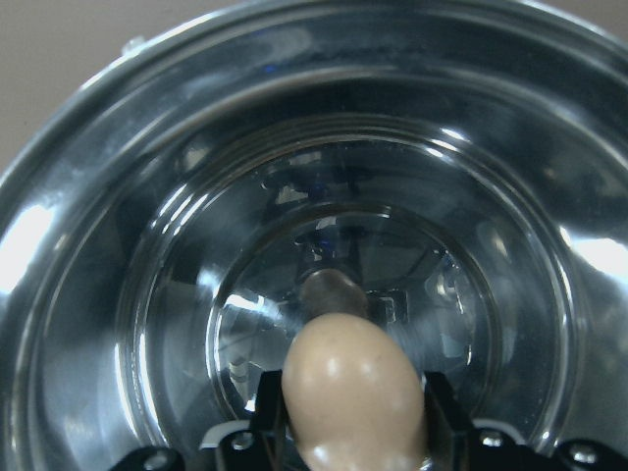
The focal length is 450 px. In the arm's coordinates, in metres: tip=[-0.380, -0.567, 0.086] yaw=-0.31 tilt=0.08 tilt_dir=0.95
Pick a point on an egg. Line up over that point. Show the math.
Egg: pixel (351, 388)
Where the gripper would land: (351, 400)
Gap right in the image ≈ -0.004 m
Gap up in the image ≈ 0.018 m
Image right, in the arm's axes = (cos(yaw), sin(yaw)) = (cos(-0.31), sin(-0.31)) = (0.952, -0.305)
Image up, in the arm's axes = (-sin(yaw), cos(yaw)) = (0.305, 0.952)
Move = gap right × image right + gap up × image up = -0.004 × (0.952, -0.305) + 0.018 × (0.305, 0.952) = (0.002, 0.018) m
Goal = tip + move = (-0.380, -0.567) + (0.002, 0.018) = (-0.378, -0.549) m
Length of the move = √(0.002² + 0.018²) = 0.018 m
Already lined up (within 0.02 m)? 0.018 < 0.02, so yes
